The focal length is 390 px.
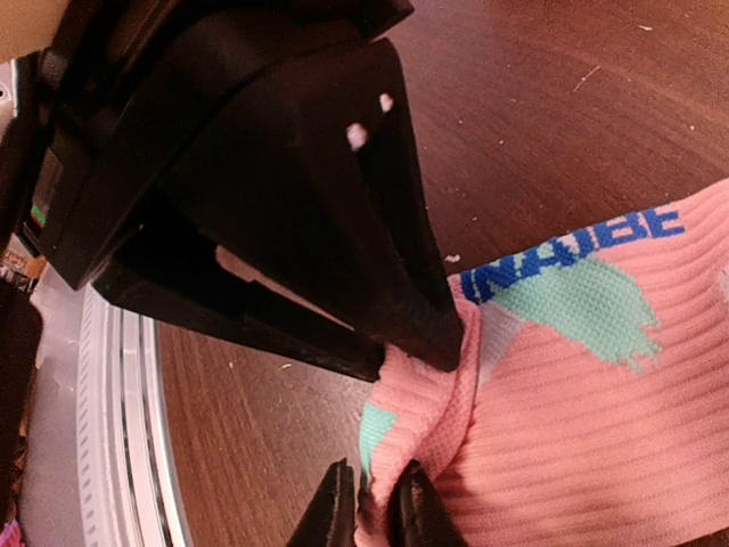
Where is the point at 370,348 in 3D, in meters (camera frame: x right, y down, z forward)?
(0.000, 0.019, 0.095)

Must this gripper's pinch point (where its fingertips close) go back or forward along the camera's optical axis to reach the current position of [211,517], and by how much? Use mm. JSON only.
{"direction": "forward", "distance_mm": 35}

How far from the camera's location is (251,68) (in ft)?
0.119

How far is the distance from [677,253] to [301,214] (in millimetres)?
89

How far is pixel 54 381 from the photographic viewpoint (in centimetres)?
29.7

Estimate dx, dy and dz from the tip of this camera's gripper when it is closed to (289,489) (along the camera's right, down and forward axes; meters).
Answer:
(-0.029, 0.020, 0.023)

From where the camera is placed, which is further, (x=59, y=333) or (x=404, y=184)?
(x=59, y=333)

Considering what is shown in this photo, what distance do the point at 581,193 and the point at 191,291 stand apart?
0.351 feet

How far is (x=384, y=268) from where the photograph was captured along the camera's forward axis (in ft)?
0.202

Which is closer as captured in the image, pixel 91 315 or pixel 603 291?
pixel 603 291

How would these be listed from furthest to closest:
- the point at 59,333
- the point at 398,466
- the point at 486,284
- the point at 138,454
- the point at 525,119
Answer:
the point at 59,333 > the point at 138,454 > the point at 525,119 > the point at 486,284 > the point at 398,466

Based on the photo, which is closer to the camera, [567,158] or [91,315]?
[567,158]

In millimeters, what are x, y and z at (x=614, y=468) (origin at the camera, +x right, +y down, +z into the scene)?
(55, 44, 67)

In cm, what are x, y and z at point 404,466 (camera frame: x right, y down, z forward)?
(0.8, 4.5, 8.2)

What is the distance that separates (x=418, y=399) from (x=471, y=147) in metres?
0.092

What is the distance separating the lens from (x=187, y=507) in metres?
0.137

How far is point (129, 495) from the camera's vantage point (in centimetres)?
16.0

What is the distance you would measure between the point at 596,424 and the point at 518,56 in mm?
144

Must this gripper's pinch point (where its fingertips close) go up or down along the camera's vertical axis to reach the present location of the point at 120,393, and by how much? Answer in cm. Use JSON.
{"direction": "down", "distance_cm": 2.4}

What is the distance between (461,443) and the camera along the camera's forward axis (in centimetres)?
8.6

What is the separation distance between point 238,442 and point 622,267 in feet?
0.471

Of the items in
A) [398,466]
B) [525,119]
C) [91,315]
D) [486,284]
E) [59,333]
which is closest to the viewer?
[398,466]

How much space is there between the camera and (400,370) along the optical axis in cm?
9.3

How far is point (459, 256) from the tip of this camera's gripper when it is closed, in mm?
70

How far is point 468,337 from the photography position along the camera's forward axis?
95mm

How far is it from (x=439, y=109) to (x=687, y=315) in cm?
12.2

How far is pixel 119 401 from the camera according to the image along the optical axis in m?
0.200
